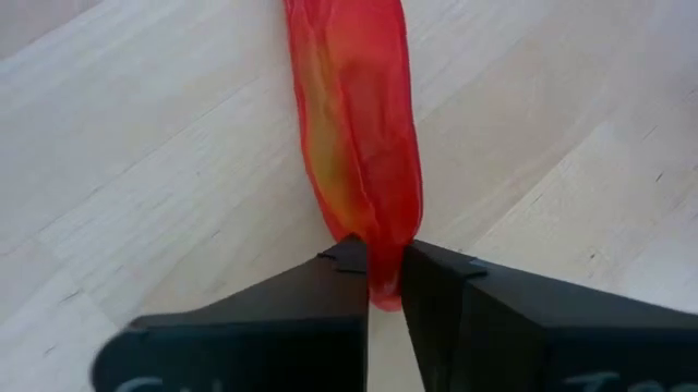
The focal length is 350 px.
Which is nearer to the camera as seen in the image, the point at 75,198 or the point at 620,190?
the point at 75,198

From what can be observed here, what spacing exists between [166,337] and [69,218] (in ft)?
0.296

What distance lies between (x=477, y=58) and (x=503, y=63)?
0.036ft

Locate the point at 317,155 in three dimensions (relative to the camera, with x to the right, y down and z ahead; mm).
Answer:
(-10, -13, 106)

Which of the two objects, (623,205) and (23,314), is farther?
(623,205)

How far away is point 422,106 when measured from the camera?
12.4 centimetres

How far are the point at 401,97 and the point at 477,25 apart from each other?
6.5 centimetres

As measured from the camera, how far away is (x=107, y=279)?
10.1cm

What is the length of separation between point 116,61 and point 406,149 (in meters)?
0.090

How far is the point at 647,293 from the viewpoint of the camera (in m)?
0.143

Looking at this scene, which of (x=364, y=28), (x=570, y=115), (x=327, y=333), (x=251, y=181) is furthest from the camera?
(x=570, y=115)

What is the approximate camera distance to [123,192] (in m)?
0.103

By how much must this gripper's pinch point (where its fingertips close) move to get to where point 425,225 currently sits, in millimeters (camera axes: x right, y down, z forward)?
(16, -10, 14)

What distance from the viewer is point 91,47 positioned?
0.336 ft

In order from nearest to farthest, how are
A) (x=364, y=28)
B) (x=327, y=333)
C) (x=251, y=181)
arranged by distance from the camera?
(x=327, y=333) < (x=364, y=28) < (x=251, y=181)

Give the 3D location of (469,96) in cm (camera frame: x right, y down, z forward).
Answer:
(4.3, -3.8, 12.9)

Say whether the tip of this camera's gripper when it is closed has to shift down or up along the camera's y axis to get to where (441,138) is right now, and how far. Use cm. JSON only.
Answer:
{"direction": "up", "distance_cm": 4.1}

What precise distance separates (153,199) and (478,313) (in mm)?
94

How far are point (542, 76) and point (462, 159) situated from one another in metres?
0.048

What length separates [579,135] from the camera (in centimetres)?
13.9

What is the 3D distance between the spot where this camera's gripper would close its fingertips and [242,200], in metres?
0.048

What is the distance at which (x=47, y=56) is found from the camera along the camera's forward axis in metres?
0.100

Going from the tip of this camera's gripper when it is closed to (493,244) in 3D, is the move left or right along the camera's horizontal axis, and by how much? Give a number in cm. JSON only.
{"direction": "right", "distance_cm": 4.1}

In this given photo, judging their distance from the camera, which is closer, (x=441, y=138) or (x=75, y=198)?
(x=75, y=198)

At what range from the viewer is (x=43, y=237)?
0.098m

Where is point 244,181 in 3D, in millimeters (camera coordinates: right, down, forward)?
(-34, -6, 111)

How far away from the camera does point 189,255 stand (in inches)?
4.19
